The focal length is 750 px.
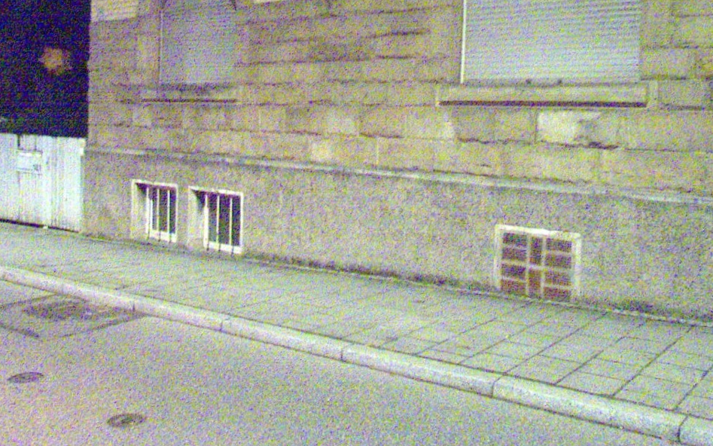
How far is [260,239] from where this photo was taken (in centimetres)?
853

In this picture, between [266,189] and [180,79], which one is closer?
[266,189]

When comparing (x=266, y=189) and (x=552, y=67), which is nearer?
(x=552, y=67)

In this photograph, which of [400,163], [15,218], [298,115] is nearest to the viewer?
[400,163]

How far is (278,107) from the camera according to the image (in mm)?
8304

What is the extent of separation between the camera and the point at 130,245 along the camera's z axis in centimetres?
995

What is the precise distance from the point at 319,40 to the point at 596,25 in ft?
9.51

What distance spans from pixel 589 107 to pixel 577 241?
42.1 inches

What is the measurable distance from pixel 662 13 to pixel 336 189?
3500 mm

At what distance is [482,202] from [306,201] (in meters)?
2.10

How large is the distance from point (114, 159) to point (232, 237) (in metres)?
2.23

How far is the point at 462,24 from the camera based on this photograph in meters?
7.01

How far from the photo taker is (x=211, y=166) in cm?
894

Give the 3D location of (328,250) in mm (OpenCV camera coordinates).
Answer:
(-304, 279, 7976)

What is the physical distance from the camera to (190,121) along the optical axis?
9.24 m

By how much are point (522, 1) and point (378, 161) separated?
2038mm

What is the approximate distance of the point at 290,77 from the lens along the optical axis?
817 centimetres

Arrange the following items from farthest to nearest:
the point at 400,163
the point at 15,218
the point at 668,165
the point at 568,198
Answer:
the point at 15,218 > the point at 400,163 > the point at 568,198 > the point at 668,165

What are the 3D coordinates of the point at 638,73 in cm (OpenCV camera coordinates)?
(228, -118, 615)

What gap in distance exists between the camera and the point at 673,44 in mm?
5807

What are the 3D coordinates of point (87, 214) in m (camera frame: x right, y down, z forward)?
(-3.88, -0.11, 10.67)

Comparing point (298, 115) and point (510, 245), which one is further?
point (298, 115)

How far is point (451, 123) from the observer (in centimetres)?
702
